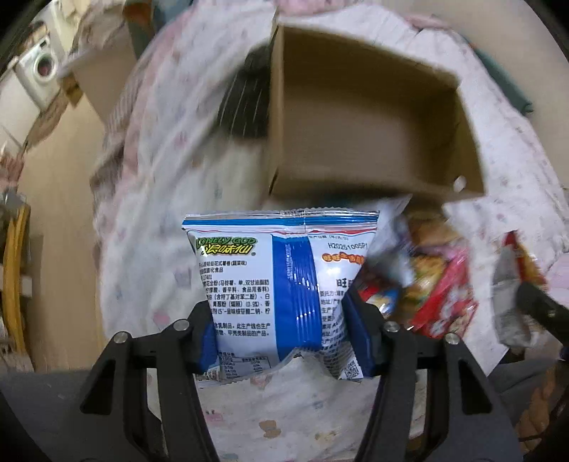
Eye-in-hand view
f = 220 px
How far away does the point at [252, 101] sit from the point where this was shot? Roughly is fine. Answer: 249 mm
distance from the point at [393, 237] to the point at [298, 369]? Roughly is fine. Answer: 156 mm
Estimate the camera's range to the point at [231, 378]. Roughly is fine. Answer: 83 mm
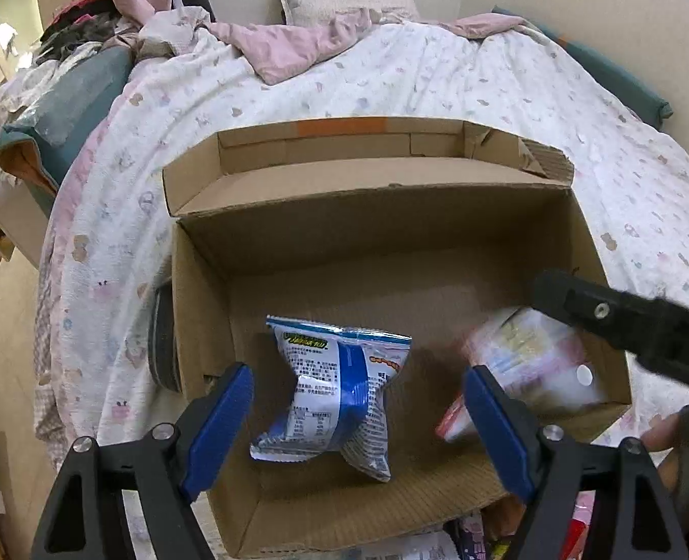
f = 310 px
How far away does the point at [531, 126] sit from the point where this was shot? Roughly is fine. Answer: 436 mm
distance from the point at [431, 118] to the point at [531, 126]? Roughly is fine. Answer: 270 mm
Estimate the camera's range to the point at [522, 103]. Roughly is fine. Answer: 510 mm
